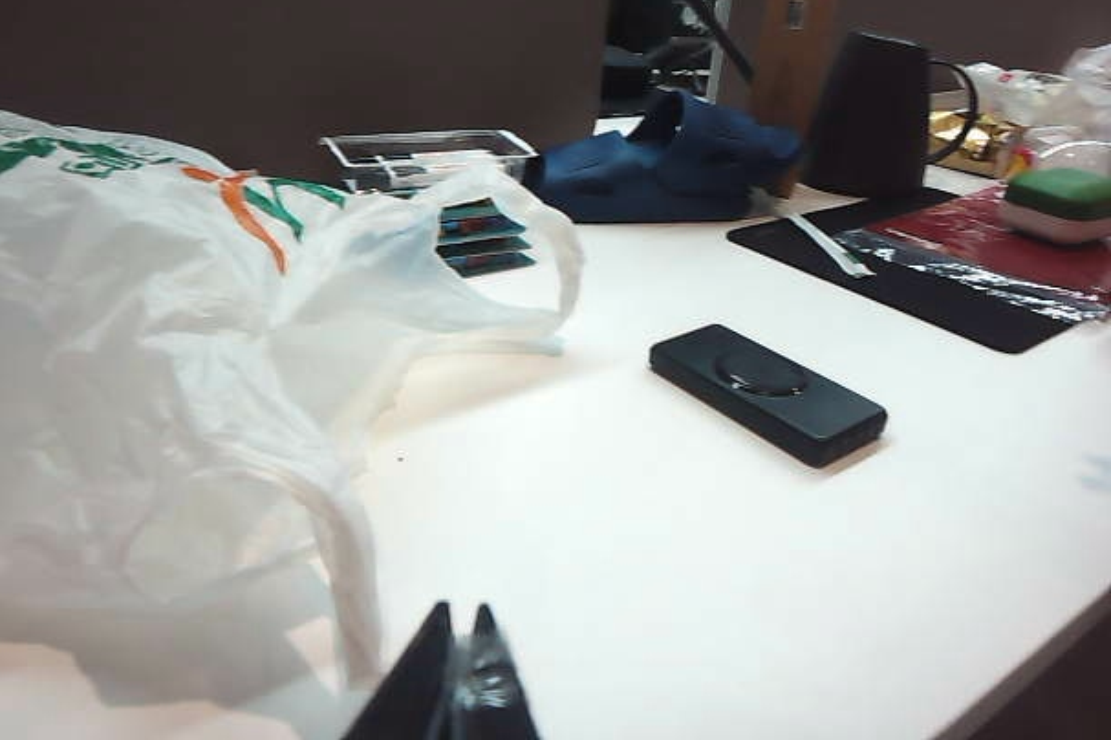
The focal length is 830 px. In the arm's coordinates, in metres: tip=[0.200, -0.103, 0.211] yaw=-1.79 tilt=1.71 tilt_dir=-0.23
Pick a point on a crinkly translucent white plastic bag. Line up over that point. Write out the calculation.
Crinkly translucent white plastic bag: pixel (182, 336)
Where the gripper would land: below the image
Gap right in the image: about -0.123 m
Gap up in the image: about 0.204 m
Image right, in the arm's axes = (cos(yaw), sin(yaw)) = (cos(-1.79), sin(-1.79)) = (-0.217, -0.976)
Image up, in the arm's axes = (-sin(yaw), cos(yaw)) = (0.976, -0.217)
Move = gap right * image right + gap up * image up = -0.123 * (-0.217, -0.976) + 0.204 * (0.976, -0.217) = (0.226, 0.076) m
New position = tip + move = (0.200, -0.103) + (0.226, 0.076) = (0.426, -0.027) m
Distance to move = sqrt(0.226^2 + 0.076^2) = 0.238 m
Already lined up (within 0.02 m)? 0.238 >= 0.02, so no
